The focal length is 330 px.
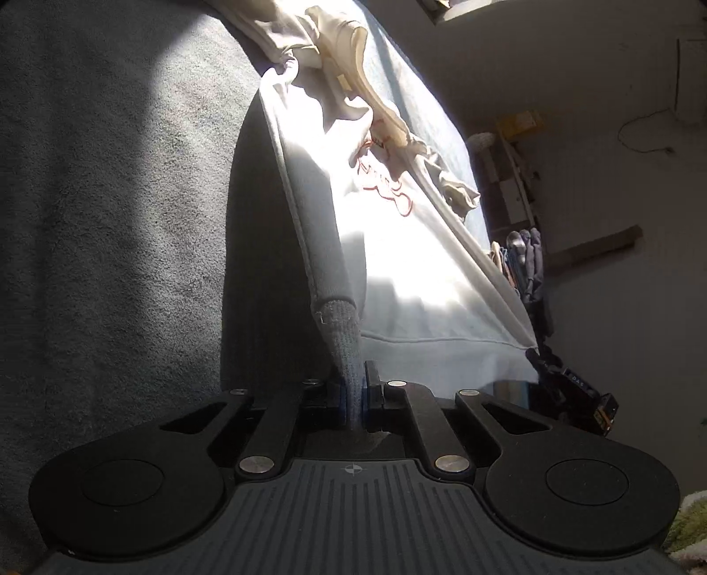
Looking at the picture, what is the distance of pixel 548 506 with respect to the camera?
0.145 ft

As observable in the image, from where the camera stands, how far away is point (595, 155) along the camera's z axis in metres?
1.682

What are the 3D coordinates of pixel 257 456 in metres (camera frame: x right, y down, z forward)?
(-0.021, 0.035, 0.063)

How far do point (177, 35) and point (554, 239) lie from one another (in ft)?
6.913

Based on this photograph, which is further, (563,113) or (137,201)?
(563,113)

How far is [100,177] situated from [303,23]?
312mm

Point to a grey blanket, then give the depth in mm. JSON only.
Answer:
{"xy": [110, 199], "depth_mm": 157}

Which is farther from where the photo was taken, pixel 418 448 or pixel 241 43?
pixel 241 43

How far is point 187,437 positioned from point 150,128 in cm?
21.9

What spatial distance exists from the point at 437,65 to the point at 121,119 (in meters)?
1.802

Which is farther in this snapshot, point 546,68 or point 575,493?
point 546,68

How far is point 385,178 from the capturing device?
427 millimetres

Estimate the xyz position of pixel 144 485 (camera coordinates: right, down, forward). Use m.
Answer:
(-0.041, 0.038, 0.048)

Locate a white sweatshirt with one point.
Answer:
[397,248]

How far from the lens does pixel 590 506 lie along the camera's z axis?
0.135 ft

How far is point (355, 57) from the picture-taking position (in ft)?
1.154

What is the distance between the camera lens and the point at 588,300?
1.588 m

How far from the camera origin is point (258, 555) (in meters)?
0.038

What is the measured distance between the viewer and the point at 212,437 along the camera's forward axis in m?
0.067
